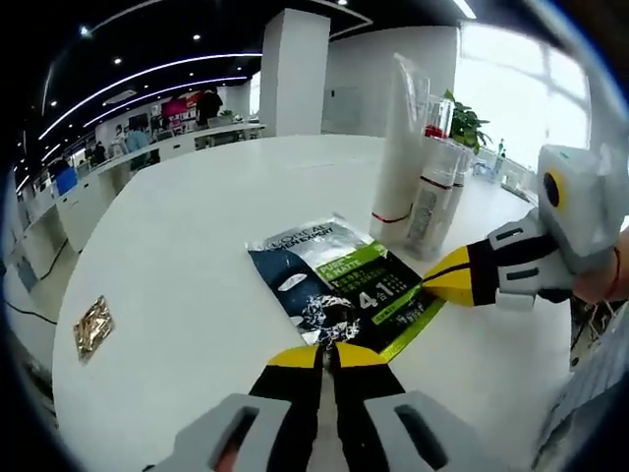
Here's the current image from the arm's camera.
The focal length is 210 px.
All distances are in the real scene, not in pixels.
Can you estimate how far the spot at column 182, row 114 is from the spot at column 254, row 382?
I'd say 191.9 in.
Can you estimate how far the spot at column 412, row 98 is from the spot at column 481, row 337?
I'd say 7.8 in.
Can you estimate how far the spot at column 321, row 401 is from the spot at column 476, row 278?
I'd say 5.0 in.
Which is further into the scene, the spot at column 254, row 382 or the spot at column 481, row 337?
That's the spot at column 481, row 337.
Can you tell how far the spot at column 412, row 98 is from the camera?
It's roughly 4.9 in from the lens.
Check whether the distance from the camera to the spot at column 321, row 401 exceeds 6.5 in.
no
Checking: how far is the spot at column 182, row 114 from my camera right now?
Approximately 111.8 in.
